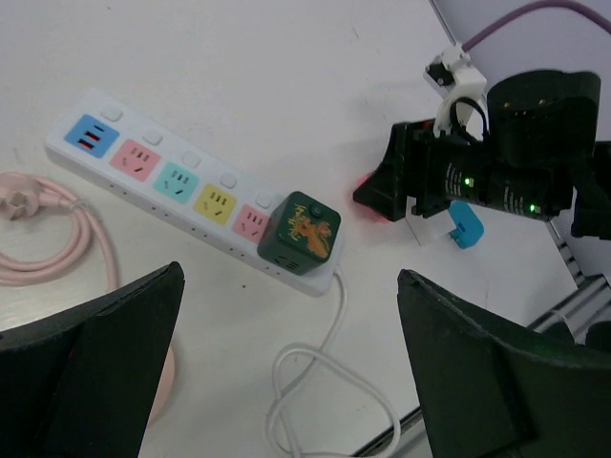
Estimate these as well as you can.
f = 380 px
end effector approach offset of the dark green cube charger	12.2 cm
